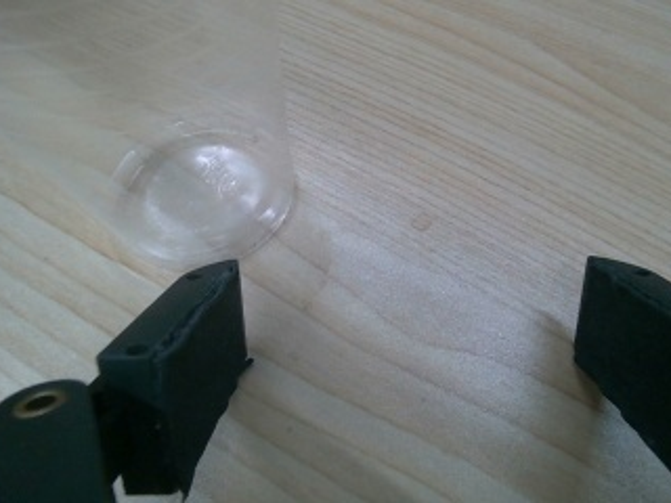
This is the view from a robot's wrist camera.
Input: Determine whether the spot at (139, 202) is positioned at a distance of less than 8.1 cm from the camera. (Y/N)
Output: N
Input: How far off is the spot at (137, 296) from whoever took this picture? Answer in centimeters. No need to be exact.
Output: 11
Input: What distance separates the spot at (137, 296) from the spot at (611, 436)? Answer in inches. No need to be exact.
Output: 4
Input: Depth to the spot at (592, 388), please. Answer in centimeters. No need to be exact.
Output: 9
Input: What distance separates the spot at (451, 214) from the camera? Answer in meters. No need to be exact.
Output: 0.12
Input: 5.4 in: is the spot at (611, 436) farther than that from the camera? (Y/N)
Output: N
